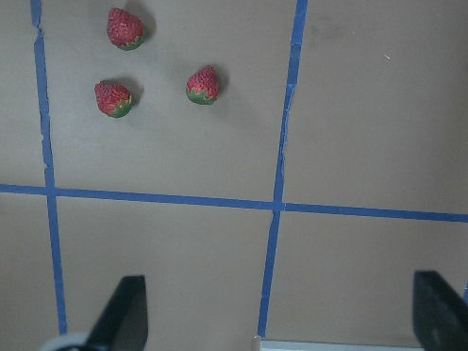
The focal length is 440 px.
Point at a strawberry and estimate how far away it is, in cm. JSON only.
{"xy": [124, 27], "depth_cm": 37.8}
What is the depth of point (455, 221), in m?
0.475
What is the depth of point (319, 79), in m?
0.423
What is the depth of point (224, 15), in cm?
40.3
